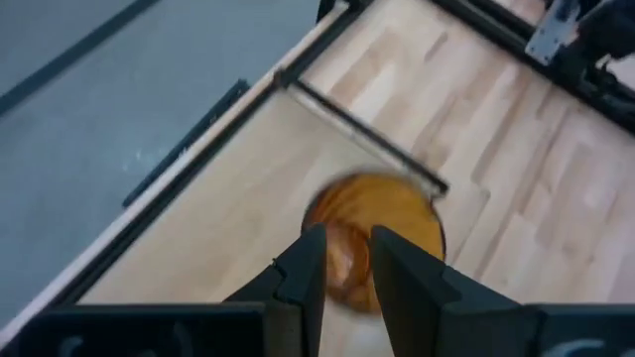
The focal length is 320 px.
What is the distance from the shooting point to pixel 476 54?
1.978 feet

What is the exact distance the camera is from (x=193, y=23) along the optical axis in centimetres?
165.3

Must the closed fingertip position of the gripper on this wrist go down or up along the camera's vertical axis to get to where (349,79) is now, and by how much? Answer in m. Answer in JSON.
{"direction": "up", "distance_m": 0.194}

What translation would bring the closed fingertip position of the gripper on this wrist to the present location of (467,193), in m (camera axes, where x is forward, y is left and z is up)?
(0.390, -0.220, 0.000)

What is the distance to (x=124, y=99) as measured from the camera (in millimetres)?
1440

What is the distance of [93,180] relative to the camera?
1287 millimetres

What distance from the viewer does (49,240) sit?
3.883 ft

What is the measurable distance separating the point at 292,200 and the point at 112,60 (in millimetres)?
1633

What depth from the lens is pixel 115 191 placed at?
50.50 inches

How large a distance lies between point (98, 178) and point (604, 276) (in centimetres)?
156.7

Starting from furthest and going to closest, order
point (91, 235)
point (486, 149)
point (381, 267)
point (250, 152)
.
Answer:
point (91, 235) → point (486, 149) → point (250, 152) → point (381, 267)

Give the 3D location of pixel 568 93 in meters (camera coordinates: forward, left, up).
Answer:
(0.594, -0.464, 0.165)

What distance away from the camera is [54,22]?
1.550 m

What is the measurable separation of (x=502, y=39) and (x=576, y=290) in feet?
1.482

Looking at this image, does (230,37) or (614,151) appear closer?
(614,151)

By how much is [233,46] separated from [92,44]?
26.03 inches

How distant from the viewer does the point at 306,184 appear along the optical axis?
1.097ft

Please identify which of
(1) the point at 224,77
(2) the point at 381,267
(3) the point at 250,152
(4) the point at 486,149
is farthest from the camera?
(1) the point at 224,77

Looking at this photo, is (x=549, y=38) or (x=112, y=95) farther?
(x=112, y=95)

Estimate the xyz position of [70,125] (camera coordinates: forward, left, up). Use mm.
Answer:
(1364, 1070, 243)

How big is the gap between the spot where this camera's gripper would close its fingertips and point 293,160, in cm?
24.1

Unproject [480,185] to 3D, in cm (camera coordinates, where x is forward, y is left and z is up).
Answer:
(50.7, -25.4, -0.6)

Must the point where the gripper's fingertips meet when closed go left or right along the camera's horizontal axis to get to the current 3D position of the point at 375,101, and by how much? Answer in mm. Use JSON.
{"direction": "right", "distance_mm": 83}

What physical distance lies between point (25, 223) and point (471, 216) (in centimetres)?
152.1

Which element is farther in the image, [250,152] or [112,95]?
[112,95]

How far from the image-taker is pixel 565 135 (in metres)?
0.557

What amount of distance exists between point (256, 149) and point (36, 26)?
6.237 ft
